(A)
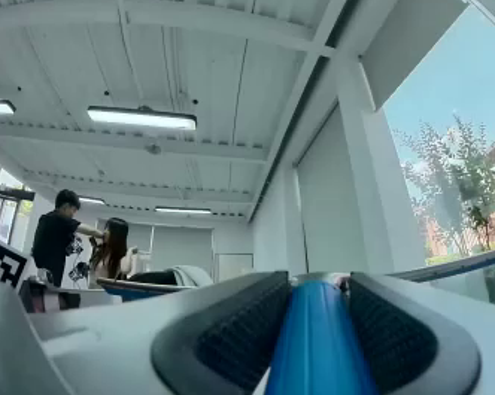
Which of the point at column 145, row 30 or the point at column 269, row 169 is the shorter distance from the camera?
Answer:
point at column 145, row 30
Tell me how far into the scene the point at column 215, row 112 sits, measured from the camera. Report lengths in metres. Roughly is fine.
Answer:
2.6
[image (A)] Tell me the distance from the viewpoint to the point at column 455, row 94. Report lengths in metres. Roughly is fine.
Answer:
0.7
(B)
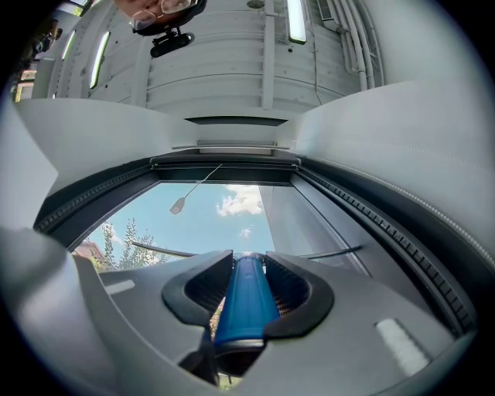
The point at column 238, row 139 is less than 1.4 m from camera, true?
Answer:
Yes
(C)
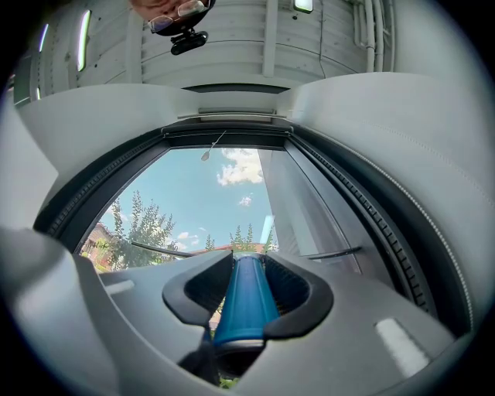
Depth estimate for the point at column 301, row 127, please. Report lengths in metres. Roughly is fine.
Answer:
0.5
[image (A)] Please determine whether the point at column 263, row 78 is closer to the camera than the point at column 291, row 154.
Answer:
Yes
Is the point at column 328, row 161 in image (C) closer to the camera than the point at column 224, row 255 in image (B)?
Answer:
No
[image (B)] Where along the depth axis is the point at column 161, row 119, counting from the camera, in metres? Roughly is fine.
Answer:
0.5
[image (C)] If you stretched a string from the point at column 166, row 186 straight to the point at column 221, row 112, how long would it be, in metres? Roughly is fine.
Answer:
1.0
